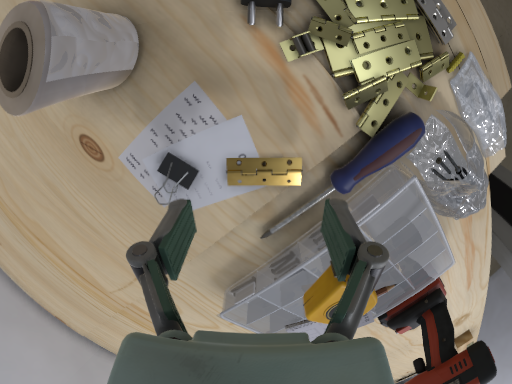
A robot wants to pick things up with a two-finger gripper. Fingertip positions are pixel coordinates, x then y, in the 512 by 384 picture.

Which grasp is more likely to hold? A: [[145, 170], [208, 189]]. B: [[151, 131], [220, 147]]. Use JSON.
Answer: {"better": "A", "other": "misses"}

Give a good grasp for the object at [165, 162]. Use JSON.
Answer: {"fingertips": [[150, 158], [199, 194]]}

